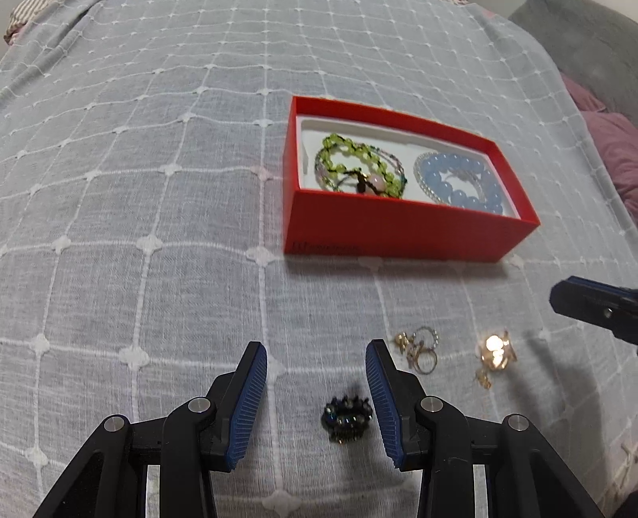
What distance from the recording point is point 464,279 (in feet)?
0.65

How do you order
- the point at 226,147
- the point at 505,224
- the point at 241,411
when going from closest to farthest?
the point at 241,411, the point at 505,224, the point at 226,147

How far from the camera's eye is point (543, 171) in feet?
1.08

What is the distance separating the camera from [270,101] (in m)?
0.26

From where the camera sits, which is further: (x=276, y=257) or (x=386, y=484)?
(x=276, y=257)

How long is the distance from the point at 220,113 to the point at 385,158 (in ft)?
0.54

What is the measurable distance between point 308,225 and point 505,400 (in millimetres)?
172

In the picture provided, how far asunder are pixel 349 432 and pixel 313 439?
0.02 metres

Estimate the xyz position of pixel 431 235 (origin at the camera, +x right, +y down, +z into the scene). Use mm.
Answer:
(69, -20, 171)

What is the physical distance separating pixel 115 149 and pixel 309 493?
289 millimetres

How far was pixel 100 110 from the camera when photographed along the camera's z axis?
0.22 metres

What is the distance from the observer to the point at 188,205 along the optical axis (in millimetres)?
179

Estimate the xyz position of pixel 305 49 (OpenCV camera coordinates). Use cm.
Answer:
(-2.3, -34.8, 37.2)

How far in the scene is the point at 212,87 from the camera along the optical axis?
0.26 meters

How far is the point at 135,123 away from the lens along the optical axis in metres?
0.22

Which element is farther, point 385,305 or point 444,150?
point 444,150

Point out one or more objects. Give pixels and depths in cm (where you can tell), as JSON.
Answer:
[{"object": "green bead bracelet", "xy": [359, 162]}, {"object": "blue bead bracelet", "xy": [458, 179]}, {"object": "red box", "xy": [401, 233], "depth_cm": 16.9}, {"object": "pink pillow", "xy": [609, 148]}, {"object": "dark jewelled ring", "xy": [347, 416]}]

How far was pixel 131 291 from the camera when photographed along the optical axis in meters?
0.14
